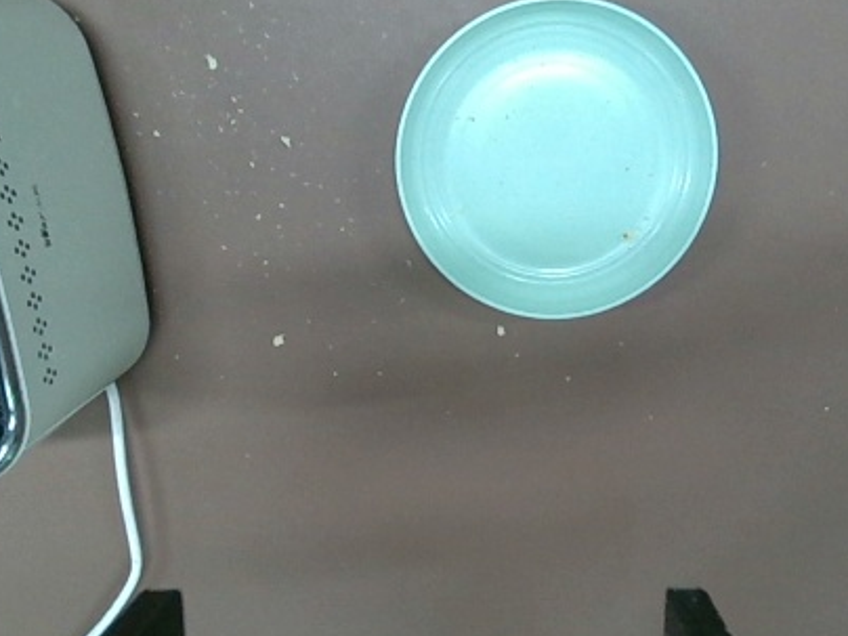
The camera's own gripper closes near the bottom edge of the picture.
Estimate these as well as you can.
TCP delta to the blue plate at pixel x=559, y=147: Right: 2 in, up: 5 in, forward: 14 in
